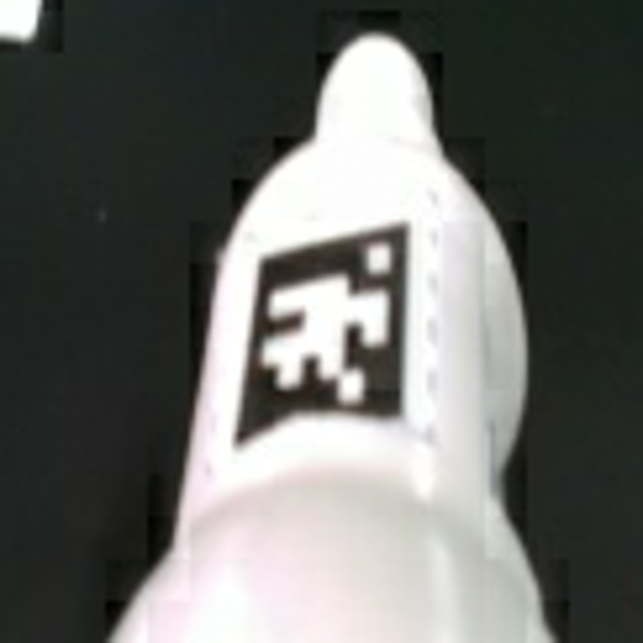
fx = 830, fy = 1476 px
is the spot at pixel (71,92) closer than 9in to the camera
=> Yes.
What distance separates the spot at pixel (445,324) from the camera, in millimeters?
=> Close to 95mm.
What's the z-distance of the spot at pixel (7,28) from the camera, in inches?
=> I'd say 7.1in.
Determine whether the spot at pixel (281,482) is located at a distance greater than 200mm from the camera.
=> No.
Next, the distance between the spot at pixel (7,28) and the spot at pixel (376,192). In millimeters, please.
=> I get 110mm.
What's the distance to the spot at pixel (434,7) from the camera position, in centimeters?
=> I'd estimate 19.2cm.
